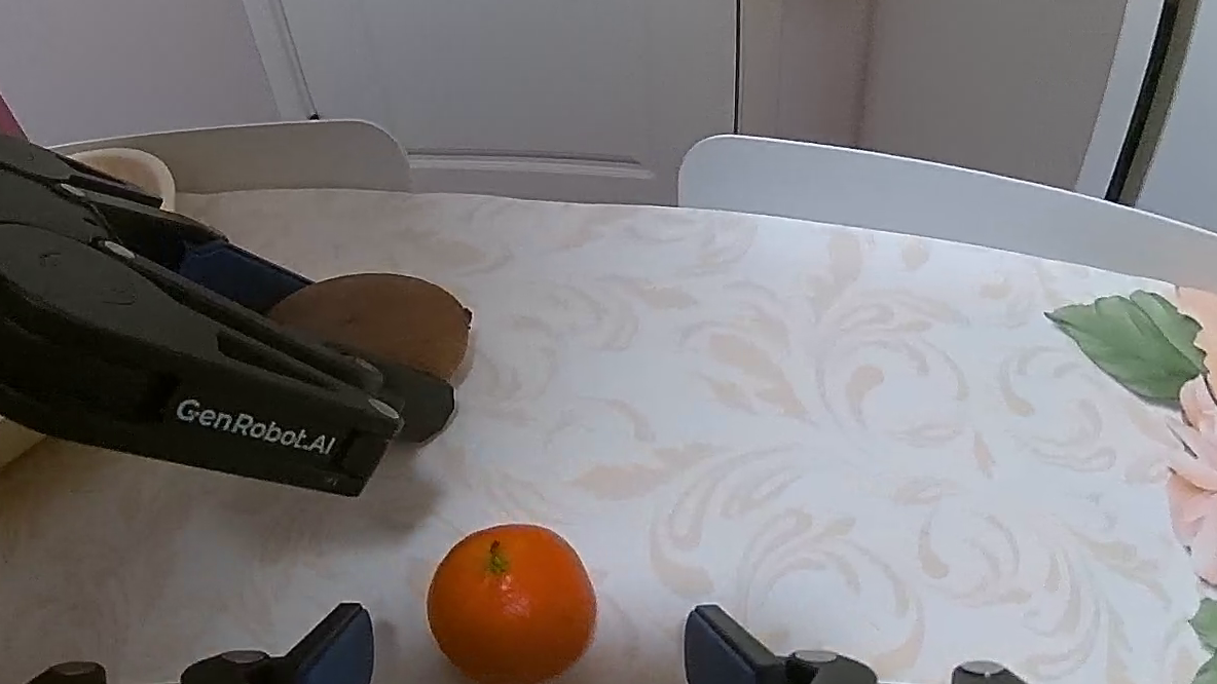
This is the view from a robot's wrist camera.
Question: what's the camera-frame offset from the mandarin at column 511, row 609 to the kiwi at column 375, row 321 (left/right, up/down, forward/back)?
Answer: 1.5 inches to the left, 2.7 inches up, 2.1 inches forward

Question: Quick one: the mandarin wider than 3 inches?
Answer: no

